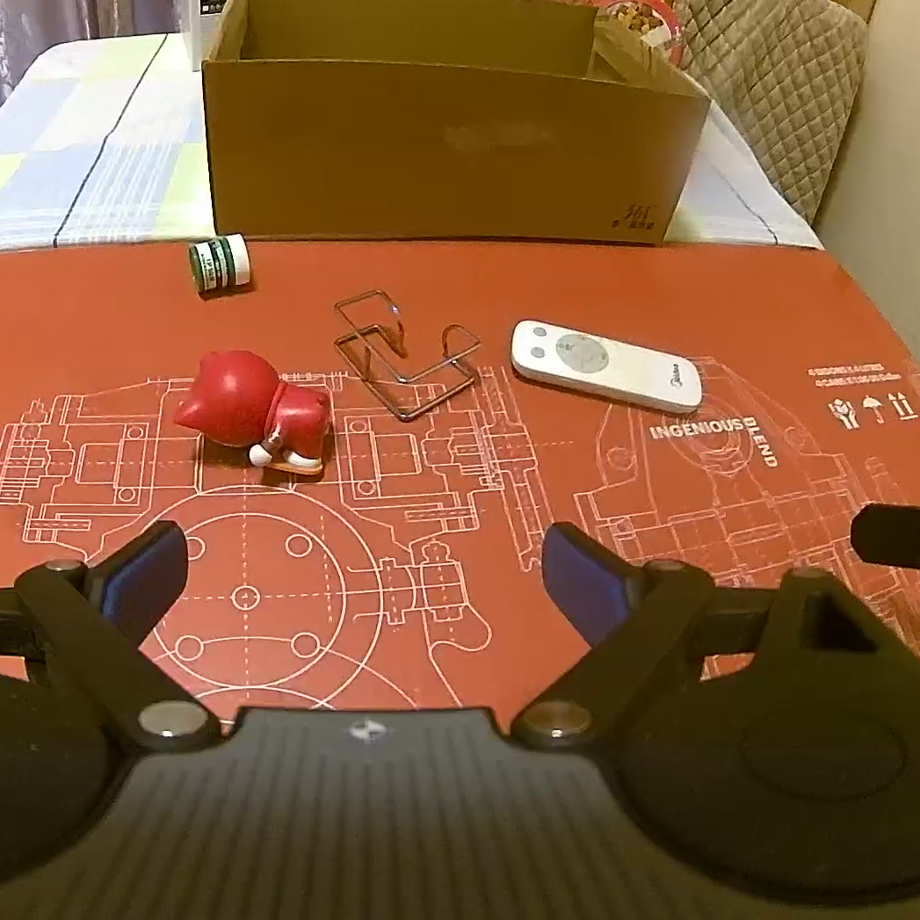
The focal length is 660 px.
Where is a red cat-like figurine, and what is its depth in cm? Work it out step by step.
Pixel: (239, 402)
Edge pixels: (196, 378), (323, 445)
Size in the image = √((323 − 196)² + (445 − 378)²) = 144 px
True size ≈ 6.6 cm
Distance = focal length × true size ÷ size in the image = 660 × 6.6 ÷ 144 = 30.2 cm
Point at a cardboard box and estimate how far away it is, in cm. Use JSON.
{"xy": [361, 108], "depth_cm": 36.8}
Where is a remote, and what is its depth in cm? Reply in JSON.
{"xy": [551, 354], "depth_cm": 35.4}
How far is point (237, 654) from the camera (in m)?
0.24
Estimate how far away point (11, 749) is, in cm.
5.0
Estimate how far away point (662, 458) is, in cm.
32.6
